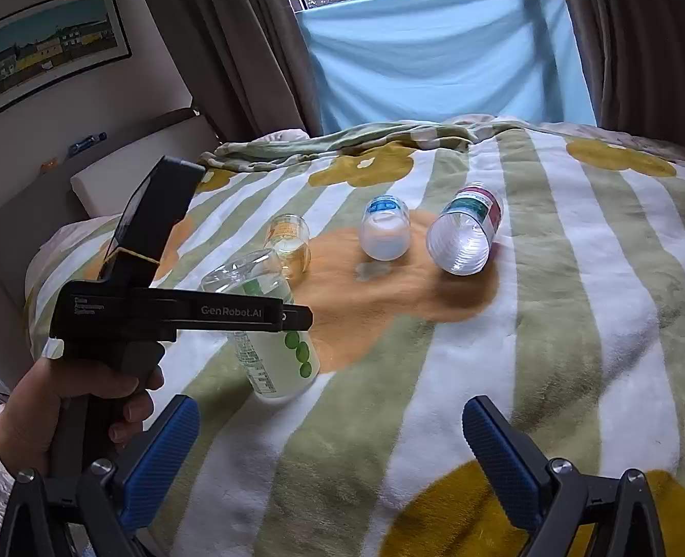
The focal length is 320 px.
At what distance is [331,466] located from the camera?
168mm

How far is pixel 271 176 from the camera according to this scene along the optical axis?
2.621 ft

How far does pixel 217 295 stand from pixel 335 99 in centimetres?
127.5

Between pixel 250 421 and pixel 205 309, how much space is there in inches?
4.78

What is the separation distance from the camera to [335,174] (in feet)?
2.201

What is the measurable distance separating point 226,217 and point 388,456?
0.610 meters

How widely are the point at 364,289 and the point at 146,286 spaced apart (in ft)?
0.726

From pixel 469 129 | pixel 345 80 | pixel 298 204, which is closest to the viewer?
pixel 298 204

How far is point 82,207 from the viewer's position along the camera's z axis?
767mm

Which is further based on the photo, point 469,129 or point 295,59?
point 295,59

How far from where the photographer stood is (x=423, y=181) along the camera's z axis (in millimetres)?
534

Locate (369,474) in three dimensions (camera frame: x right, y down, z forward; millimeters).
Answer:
(17, 114, 158)

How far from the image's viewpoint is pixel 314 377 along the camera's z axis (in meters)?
0.241

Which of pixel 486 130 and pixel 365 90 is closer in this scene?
pixel 486 130

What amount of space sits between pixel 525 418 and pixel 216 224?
2.126 ft

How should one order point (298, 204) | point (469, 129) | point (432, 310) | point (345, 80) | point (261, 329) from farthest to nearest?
point (345, 80) > point (469, 129) > point (298, 204) > point (432, 310) > point (261, 329)

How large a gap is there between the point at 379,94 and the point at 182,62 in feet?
2.902

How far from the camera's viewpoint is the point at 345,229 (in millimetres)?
459

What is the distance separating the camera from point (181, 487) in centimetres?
17.8

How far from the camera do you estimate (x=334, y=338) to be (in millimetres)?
278

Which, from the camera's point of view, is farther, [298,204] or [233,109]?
[233,109]

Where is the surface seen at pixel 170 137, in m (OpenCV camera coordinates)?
(-0.677, -0.586, 1.035)

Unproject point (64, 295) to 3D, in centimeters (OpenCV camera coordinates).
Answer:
(-12.1, 0.4, 9.7)
